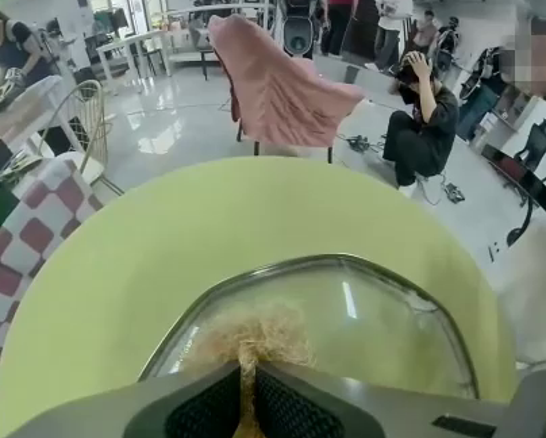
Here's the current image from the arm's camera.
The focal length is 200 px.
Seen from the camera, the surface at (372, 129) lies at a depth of 211.7 centimeters.
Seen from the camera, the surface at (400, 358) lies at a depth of 13.6 centimeters.
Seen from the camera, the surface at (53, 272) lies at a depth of 13.5 centimeters.
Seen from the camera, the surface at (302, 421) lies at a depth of 5.5 centimeters.
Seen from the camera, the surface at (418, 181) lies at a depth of 158.8 centimeters.
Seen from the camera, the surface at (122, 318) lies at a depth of 12.5 centimeters.
